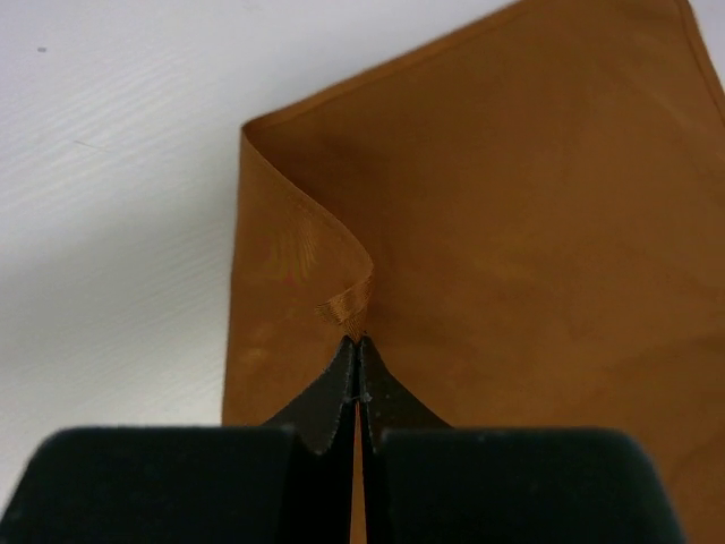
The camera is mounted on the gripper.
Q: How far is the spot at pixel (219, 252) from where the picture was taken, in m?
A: About 0.260 m
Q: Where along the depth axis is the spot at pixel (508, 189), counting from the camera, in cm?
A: About 27.3 cm
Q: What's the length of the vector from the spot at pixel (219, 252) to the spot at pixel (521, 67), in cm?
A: About 21.7 cm
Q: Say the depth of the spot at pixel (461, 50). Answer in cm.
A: About 27.0 cm
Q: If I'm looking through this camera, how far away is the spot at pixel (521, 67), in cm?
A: About 27.3 cm
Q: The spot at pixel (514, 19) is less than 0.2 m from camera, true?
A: No
